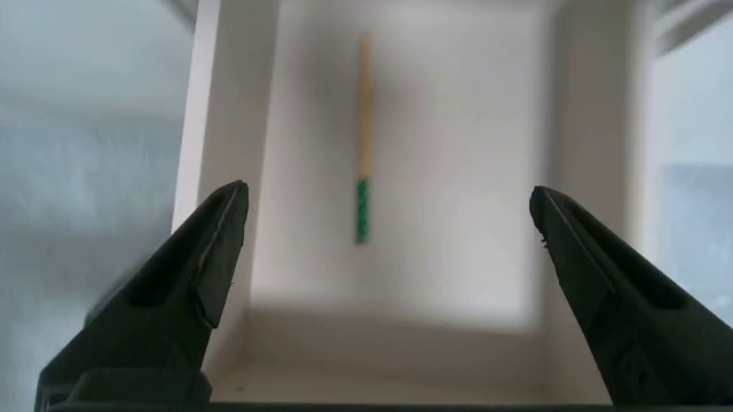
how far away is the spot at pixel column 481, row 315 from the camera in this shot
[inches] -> about 15.7 inches
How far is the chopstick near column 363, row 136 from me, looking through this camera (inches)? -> about 16.3 inches
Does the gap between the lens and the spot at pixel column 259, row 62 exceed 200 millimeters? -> yes
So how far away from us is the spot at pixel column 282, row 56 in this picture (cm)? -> about 41.9 centimeters
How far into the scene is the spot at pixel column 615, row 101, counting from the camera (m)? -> about 0.285 meters
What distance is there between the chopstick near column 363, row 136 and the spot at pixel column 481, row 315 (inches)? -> about 9.1 inches
